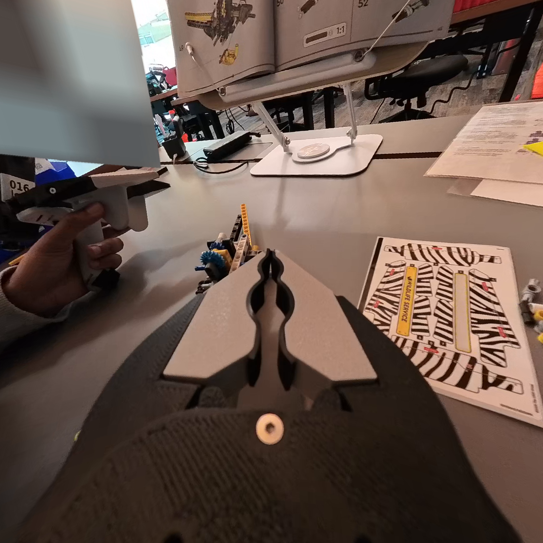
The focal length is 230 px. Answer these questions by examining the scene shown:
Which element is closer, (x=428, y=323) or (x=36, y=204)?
(x=428, y=323)

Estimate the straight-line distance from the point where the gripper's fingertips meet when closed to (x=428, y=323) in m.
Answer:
0.132

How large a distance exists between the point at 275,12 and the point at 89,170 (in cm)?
60.1

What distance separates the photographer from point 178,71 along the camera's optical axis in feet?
1.206

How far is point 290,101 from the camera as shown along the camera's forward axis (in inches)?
77.68

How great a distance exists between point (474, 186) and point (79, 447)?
38.4 cm

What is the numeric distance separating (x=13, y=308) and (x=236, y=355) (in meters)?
0.299

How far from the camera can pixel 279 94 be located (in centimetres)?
31.6

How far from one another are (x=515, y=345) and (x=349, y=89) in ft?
1.146

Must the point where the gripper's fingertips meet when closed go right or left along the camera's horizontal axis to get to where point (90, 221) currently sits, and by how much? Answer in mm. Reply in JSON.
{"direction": "left", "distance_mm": 198}

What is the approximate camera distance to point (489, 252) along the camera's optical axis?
0.660ft

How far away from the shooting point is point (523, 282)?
17.6cm

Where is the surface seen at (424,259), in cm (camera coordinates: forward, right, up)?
(21.4, 14.4, 1.2)

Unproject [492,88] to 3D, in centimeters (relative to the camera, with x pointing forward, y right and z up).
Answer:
(234.5, 227.8, 188.2)

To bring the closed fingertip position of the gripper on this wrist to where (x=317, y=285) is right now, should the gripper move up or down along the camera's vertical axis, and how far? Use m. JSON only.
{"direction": "down", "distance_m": 0.021}

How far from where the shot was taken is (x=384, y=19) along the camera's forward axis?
0.772ft

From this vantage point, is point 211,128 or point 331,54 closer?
point 331,54

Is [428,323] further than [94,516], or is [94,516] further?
[428,323]

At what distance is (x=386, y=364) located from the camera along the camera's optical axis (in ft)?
0.222

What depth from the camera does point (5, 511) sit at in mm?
152

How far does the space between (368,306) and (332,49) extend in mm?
288

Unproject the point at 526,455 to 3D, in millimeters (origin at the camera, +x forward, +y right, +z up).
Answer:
(115, 129, -93)

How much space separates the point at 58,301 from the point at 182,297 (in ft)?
0.476

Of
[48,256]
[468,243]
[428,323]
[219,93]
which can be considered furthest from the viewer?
[219,93]

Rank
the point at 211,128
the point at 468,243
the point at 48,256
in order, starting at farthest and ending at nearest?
the point at 211,128, the point at 48,256, the point at 468,243

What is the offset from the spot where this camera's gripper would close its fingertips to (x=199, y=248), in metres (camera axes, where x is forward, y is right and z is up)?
(0.166, -0.101, 0.018)

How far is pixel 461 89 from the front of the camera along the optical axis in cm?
253.6
